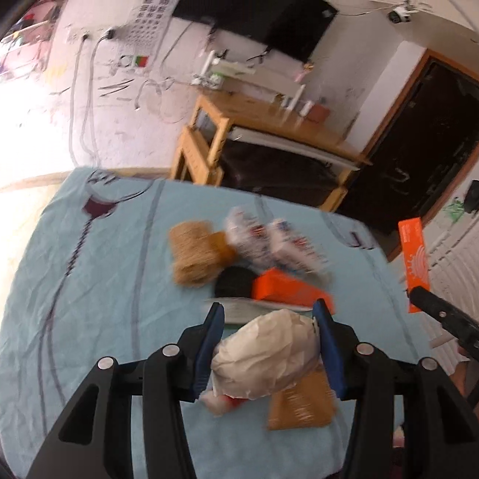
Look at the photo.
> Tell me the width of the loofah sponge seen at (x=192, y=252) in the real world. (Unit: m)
About 0.041m.
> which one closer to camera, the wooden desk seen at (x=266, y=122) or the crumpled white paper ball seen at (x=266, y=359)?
The crumpled white paper ball.
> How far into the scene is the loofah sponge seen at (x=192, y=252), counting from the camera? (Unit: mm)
About 203mm.
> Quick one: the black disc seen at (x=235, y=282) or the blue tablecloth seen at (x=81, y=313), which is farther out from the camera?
The black disc.
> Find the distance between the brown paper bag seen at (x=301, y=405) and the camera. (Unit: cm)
About 15.3cm.
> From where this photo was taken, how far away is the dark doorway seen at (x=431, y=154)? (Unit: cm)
About 171.7cm.
